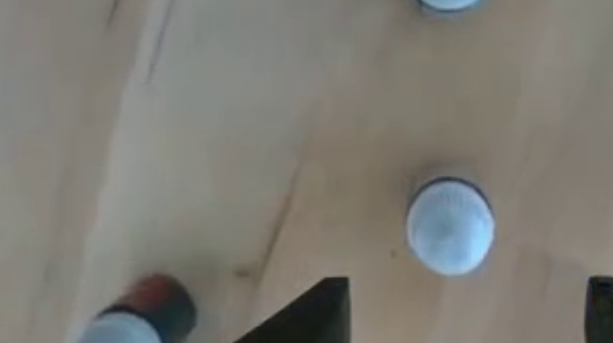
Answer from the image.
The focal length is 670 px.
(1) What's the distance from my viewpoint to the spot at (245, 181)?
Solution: 17 centimeters
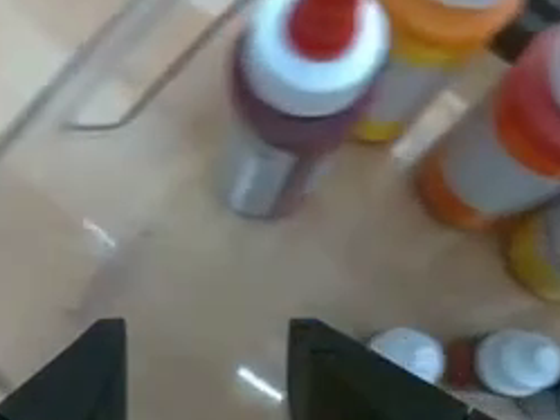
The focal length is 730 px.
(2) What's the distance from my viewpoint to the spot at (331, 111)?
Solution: 16 centimeters
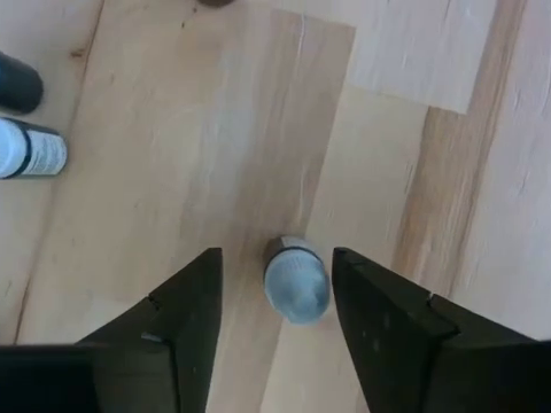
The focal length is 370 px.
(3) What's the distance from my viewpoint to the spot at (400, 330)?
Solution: 7 centimeters
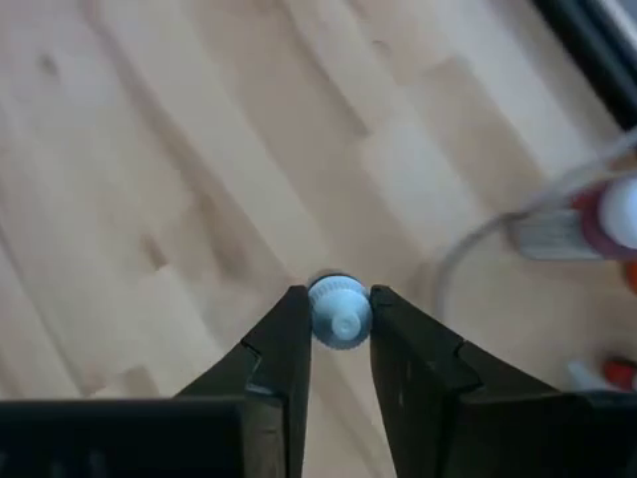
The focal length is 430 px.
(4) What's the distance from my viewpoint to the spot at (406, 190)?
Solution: 26 centimeters
